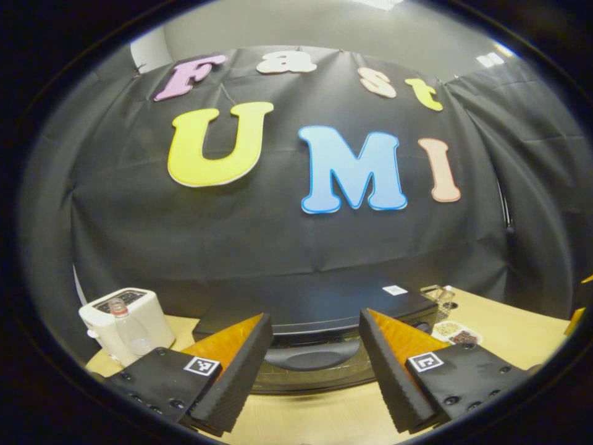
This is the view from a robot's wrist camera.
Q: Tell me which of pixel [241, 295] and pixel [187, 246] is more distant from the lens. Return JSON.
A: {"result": "pixel [187, 246]"}
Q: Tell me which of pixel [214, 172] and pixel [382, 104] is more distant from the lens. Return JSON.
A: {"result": "pixel [382, 104]"}
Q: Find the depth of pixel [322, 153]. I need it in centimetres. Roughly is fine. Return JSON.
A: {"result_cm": 59}
